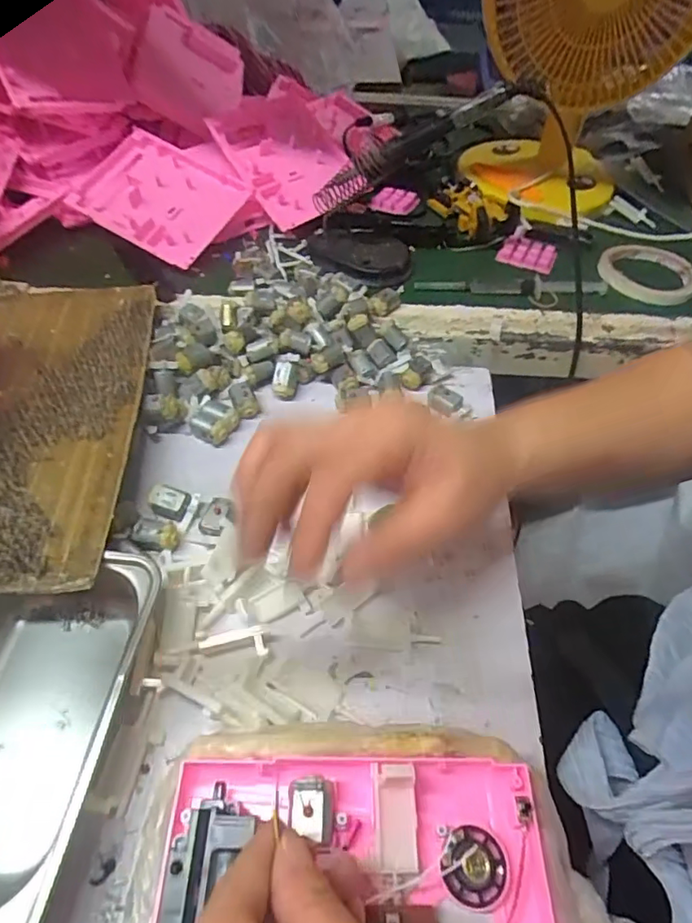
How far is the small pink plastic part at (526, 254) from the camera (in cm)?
58.2
